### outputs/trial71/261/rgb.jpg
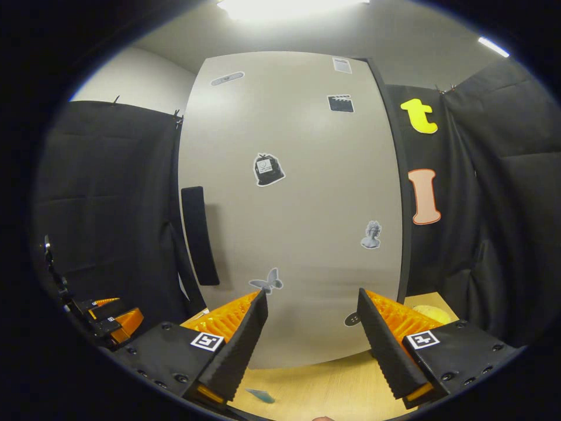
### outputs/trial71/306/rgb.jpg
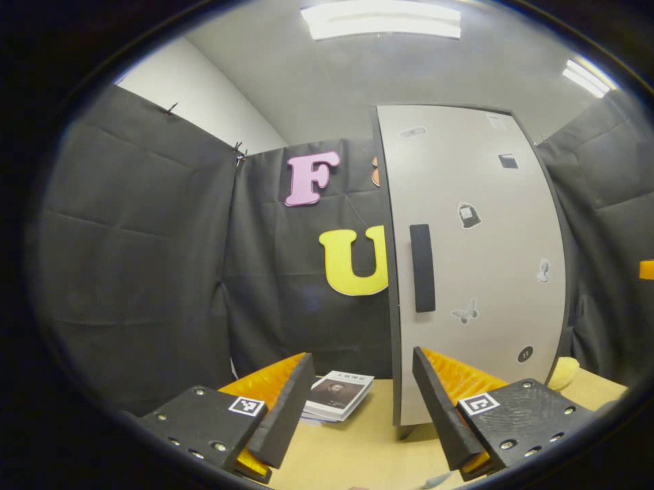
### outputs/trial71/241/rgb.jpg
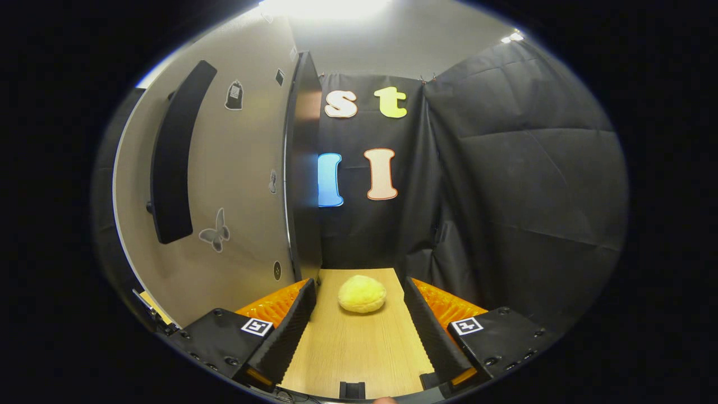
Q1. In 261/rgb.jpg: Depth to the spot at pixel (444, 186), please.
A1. 24.0 inches.

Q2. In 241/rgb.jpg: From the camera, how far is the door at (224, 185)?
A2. 6.0 inches.

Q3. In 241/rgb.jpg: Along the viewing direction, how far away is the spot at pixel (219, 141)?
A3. 5.1 inches.

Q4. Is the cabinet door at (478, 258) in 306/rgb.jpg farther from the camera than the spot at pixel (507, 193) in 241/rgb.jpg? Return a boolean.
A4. False

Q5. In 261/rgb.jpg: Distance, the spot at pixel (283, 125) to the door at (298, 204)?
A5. 5.0 inches.

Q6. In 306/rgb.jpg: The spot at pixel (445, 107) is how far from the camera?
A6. 15.8 inches.

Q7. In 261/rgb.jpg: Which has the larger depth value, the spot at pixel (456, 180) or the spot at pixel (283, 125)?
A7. The spot at pixel (456, 180).

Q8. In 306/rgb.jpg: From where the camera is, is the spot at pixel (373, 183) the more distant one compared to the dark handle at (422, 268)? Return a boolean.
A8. True

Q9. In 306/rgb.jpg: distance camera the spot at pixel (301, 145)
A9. 46.9 inches.

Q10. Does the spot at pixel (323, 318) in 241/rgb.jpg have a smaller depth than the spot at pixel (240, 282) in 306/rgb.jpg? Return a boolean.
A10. True

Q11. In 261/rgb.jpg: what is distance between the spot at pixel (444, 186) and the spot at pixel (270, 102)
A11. 33.7 inches.

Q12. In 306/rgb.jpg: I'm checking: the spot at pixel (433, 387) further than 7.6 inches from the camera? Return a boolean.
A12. False

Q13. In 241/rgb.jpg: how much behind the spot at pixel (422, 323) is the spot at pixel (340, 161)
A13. 29.6 inches.

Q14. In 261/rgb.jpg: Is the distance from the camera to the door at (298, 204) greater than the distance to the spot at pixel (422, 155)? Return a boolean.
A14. False

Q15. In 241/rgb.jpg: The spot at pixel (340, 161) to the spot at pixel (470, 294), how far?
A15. 36.8 inches.

